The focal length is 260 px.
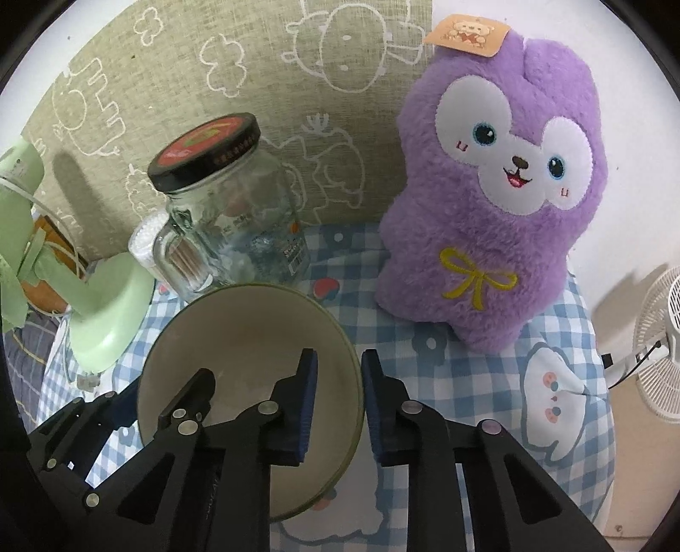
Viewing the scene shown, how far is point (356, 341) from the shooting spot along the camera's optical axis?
0.19 metres

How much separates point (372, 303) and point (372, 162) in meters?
0.11

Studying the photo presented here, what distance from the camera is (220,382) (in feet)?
0.49

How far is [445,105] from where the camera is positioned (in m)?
0.10

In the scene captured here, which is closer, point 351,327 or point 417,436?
point 417,436

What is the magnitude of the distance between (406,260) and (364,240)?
9.3 cm

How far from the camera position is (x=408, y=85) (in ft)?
0.44

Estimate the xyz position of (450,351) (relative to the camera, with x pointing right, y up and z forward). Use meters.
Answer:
(0.080, -0.043, 0.172)

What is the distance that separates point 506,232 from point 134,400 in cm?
21.5

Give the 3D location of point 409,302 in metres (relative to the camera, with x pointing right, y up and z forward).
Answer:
(0.045, -0.007, 0.165)

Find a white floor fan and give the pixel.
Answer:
(663, 340)

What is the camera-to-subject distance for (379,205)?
22.9 centimetres

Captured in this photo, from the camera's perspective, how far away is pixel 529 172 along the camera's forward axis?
0.288 ft

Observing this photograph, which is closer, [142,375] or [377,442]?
[377,442]

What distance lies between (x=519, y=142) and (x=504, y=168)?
17 mm

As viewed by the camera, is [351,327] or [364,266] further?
[364,266]

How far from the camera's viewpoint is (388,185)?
21.0cm

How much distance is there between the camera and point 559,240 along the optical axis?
0.10m
